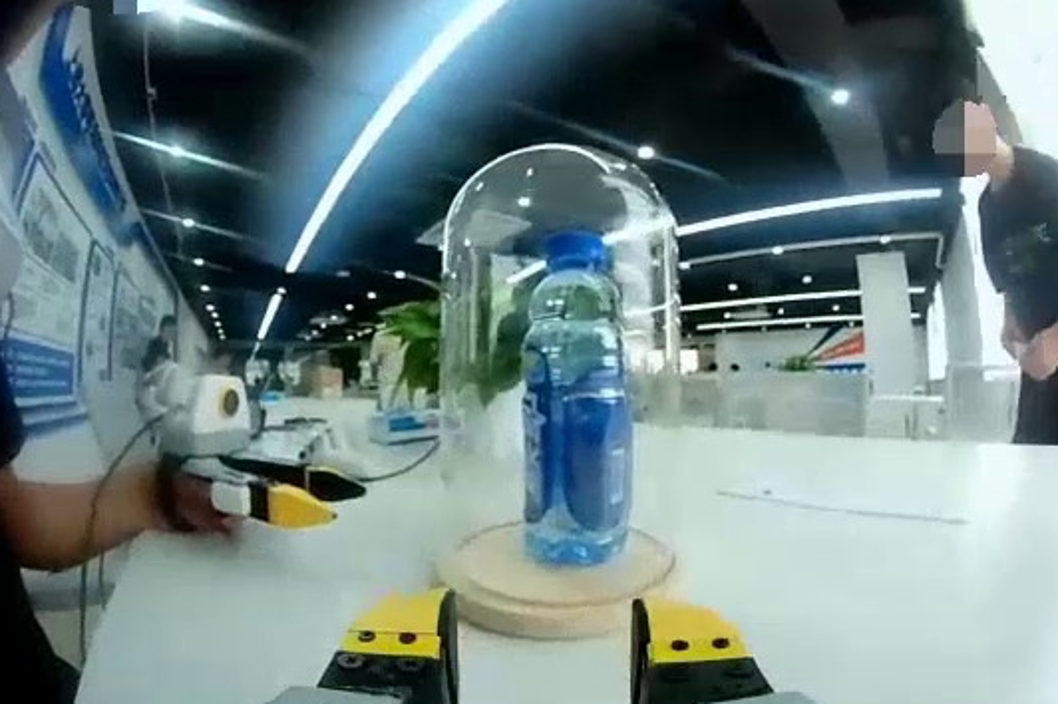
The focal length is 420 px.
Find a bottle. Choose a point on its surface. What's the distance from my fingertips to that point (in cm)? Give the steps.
Where the fingertips would meet: pixel (579, 565), depth ≈ 12.8 cm
Bottle: pixel (575, 356), depth ≈ 24.0 cm
Forward = object depth − fingertip depth = 24.0 − 12.8 = 11.2 cm
Right of the fingertips ≈ 0.7 cm
Down from the fingertips ≈ -7.6 cm
Straight-line distance = √(forward² + right² + down²) = √(11.2² + 0.7² + (-7.6)²) = 13.6 cm
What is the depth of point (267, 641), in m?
0.147
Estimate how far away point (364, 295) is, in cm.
489.2
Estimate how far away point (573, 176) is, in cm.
21.9
